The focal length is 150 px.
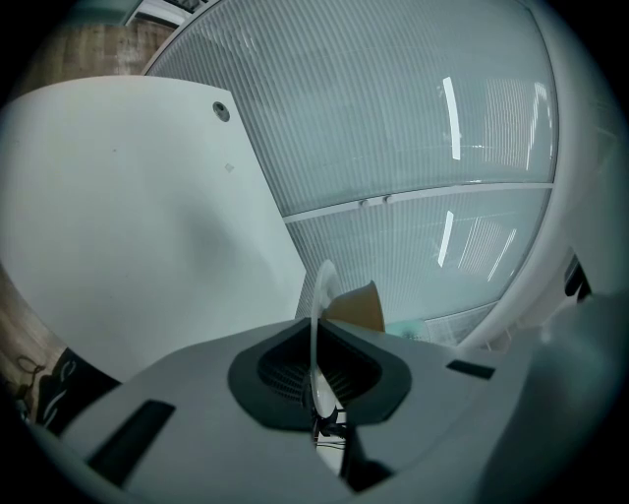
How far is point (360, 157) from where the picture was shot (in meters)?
0.48

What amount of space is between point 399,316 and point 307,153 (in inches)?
50.64

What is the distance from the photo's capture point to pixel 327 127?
42.8 cm

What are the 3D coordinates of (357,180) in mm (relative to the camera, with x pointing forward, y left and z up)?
(532, -163, 267)

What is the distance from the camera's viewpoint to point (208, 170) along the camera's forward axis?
264 millimetres

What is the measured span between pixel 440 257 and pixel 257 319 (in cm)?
91.1

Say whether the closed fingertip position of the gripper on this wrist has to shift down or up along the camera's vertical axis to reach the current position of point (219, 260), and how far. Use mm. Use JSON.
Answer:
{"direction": "up", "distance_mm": 31}

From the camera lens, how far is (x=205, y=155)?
9.95 inches

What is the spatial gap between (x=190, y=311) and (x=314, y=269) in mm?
681

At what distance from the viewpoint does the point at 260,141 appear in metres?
0.48

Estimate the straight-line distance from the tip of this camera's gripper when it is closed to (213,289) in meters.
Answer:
0.25

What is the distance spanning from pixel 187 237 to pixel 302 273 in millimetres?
532

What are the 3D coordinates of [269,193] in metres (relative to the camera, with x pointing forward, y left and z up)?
(0.508, 0.165, 0.205)

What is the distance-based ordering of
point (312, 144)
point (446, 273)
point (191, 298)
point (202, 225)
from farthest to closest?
point (446, 273) → point (312, 144) → point (202, 225) → point (191, 298)

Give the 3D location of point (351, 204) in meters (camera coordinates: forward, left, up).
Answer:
(0.559, -0.142, 0.179)

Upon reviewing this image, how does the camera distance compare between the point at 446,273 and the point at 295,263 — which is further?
the point at 446,273

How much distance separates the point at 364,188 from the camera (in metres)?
0.55

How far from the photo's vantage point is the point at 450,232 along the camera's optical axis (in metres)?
0.58

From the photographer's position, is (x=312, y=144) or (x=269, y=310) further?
(x=312, y=144)

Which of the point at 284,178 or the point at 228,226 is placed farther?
the point at 284,178

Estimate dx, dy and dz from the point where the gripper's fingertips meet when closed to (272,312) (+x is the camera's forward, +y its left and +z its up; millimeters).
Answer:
(319, 139, -141)

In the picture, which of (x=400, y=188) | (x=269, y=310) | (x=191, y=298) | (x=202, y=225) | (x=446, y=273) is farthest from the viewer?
(x=446, y=273)

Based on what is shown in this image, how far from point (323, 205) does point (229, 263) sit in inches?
17.49

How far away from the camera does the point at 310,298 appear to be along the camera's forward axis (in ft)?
3.40

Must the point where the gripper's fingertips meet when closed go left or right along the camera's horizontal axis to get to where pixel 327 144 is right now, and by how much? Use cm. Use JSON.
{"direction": "right", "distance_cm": 3.7}

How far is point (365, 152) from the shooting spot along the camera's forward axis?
1.514ft

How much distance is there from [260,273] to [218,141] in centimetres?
37.2
